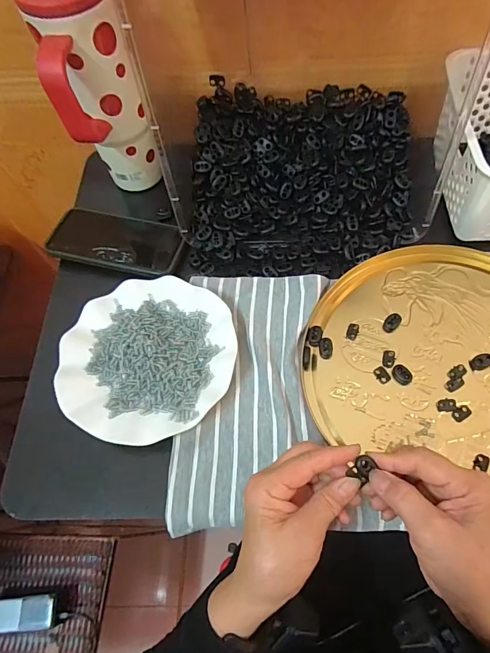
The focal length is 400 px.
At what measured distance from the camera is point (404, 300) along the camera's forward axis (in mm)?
442

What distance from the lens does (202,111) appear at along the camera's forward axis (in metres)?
0.501

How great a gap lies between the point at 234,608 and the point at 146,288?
13.05 inches

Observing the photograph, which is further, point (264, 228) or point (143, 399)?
point (264, 228)

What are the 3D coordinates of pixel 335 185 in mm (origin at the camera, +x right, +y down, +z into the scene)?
(111, -169, 485)

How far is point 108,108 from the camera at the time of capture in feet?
1.516

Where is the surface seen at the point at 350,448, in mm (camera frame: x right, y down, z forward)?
(82, 95, 295)

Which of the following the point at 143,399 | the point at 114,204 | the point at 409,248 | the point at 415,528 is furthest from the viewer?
the point at 114,204

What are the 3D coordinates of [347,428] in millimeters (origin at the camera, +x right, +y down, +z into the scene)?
(103, 103, 385)

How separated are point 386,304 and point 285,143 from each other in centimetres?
23.5

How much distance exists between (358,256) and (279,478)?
0.967 ft

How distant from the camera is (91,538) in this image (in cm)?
77.7

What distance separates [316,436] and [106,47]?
1.465ft

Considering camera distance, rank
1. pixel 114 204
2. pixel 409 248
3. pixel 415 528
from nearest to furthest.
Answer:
pixel 415 528, pixel 409 248, pixel 114 204

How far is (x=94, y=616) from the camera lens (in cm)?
70.5

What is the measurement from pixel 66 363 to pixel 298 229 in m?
0.304

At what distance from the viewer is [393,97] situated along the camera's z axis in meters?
0.484

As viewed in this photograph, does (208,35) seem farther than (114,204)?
No

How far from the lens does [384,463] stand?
0.947ft

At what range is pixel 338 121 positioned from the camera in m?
0.493

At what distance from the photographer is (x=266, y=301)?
467 millimetres

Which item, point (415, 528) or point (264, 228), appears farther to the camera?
point (264, 228)

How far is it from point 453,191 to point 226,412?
14.63 inches
